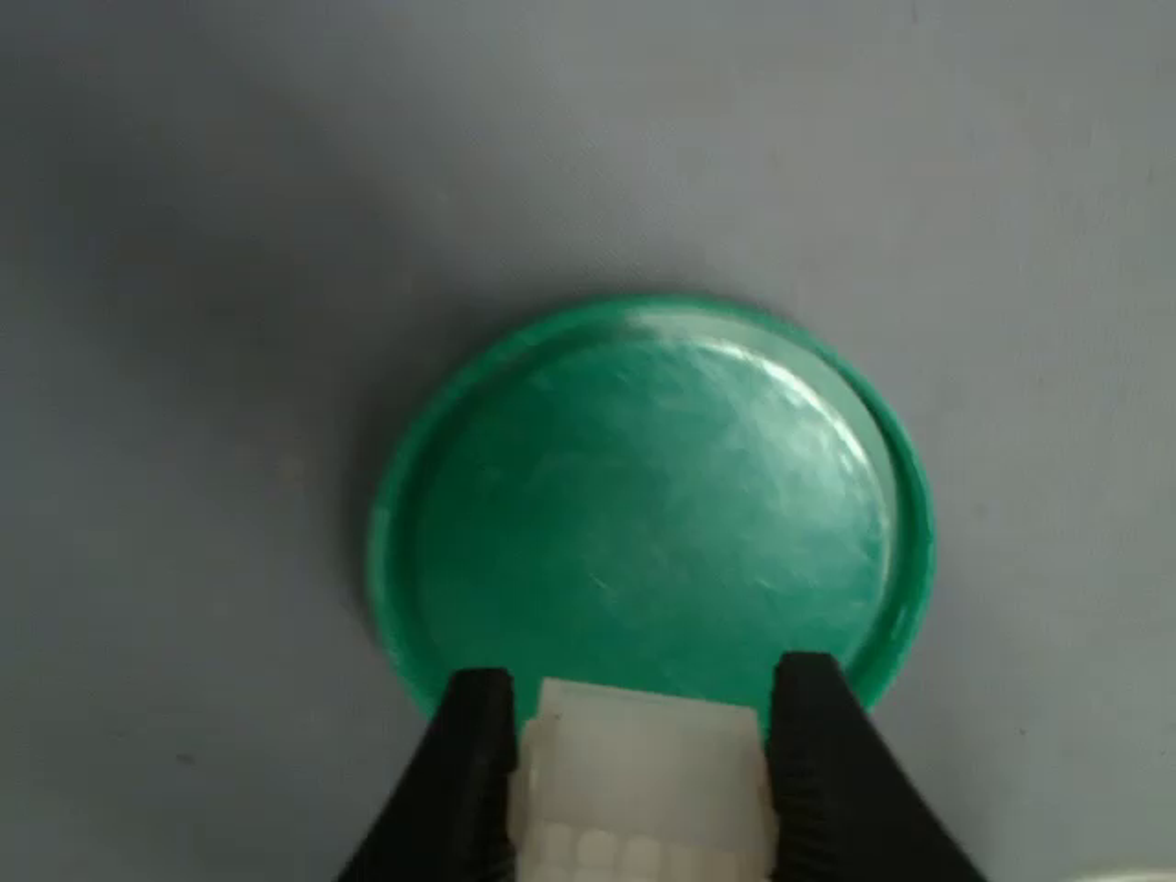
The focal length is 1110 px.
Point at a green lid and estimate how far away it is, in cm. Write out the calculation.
Position in the image: (655, 495)
Endpoints: (375, 508), (928, 508)
Size in the image = 928 - 375 = 553 px
Physical size ~ 8.8 cm
Distance from the camera = focal length * physical size / size in the image = 1110 * 8.8 / 553 = 17.7 cm
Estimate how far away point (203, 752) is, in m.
0.193
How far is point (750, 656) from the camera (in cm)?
18.4
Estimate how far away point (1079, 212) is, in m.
0.167
